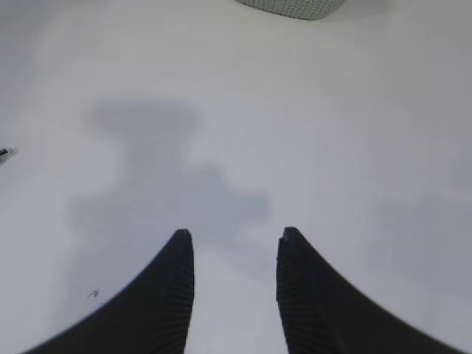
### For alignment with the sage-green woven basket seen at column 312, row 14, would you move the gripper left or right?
right

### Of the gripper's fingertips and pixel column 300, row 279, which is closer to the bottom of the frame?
pixel column 300, row 279

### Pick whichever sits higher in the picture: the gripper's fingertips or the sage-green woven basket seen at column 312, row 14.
the sage-green woven basket seen at column 312, row 14

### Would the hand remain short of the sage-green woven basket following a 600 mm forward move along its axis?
no

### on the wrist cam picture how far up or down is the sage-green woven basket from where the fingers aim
58 mm up

